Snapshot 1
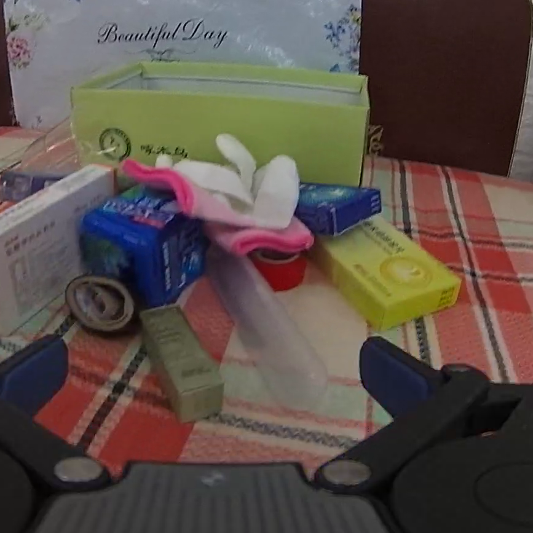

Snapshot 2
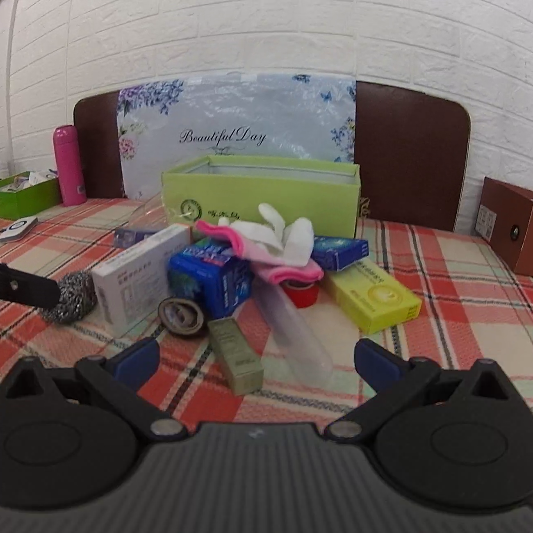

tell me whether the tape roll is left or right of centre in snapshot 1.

Left.

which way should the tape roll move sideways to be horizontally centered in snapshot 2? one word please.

Right.

